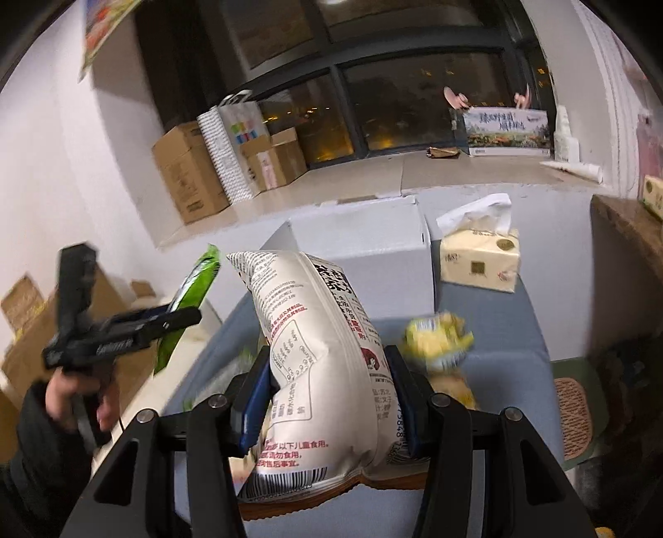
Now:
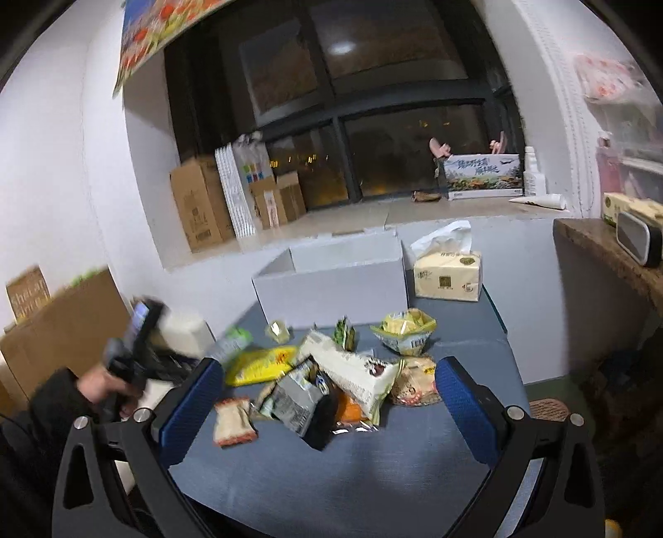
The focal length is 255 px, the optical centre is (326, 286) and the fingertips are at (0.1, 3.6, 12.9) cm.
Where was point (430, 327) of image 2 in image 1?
[467, 344]
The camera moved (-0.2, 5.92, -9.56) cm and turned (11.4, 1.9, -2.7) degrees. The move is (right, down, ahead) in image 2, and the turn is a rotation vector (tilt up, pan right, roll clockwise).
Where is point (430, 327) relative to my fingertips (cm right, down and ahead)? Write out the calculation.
Same point in image 1: (467, 344)
Lens distortion: significant, but it mostly cancels in the depth
Corrected for the turn = (467, 344) rotated by (-11.4, -1.9, 2.7) degrees = (461, 406)
Disparity in y = 406 - 327 = 79 px
Pixels from centre = 406 - 286 = 120 px
Depth = (focal length · move down - pixels from centre · move ahead) / disparity = (255 · 5.92 - 120 · (-9.56)) / 79 = (1509.6 - (-1147.2)) / 79 = 2656.8 / 79 = 33.6 cm
Right of the camera ≈ 14.7 cm
Down from the camera ≈ 5.9 cm
From the fingertips = (right, down, depth) - fingertips = (14.7, 5.9, 33.6) - (0.1, 3.6, 12.9) = (14.6, 2.3, 20.7) cm
Would the fingertips close on that exact spot? no
